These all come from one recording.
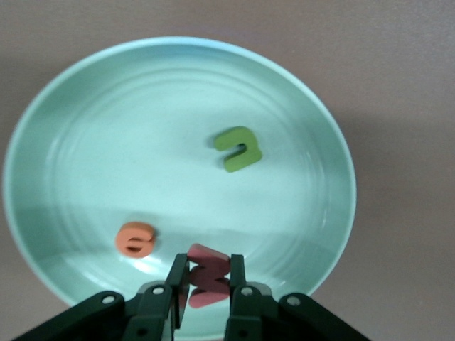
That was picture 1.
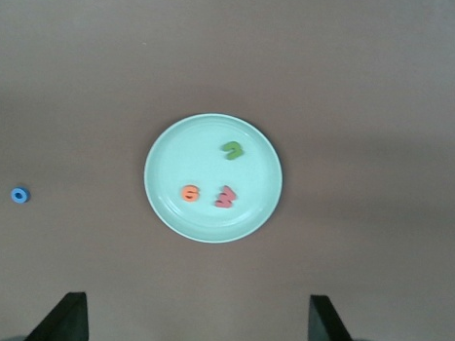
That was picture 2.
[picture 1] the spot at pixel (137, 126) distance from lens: 160 millimetres
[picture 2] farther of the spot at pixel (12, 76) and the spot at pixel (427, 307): the spot at pixel (427, 307)
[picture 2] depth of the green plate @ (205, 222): 587 millimetres
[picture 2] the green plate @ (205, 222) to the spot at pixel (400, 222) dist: 300 millimetres
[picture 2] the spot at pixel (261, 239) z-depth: 600 millimetres
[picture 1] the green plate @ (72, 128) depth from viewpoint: 152 millimetres
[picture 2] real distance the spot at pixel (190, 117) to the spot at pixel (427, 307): 497 millimetres
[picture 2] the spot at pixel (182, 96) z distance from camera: 536 millimetres
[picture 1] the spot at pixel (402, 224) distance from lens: 198 millimetres
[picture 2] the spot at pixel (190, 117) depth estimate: 516 millimetres
